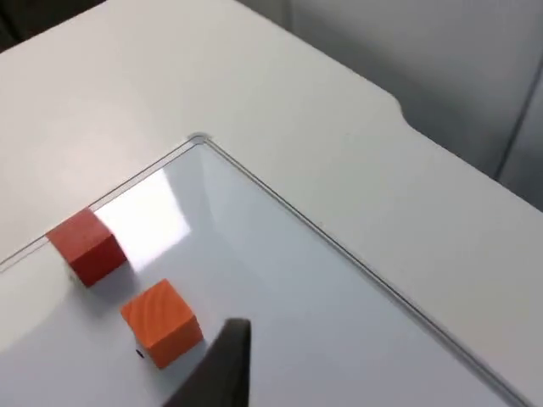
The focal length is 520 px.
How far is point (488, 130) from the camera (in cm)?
65.7
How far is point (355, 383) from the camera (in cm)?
46.4
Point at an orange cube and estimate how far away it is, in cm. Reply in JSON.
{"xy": [162, 323], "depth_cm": 44.4}
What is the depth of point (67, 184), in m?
0.624
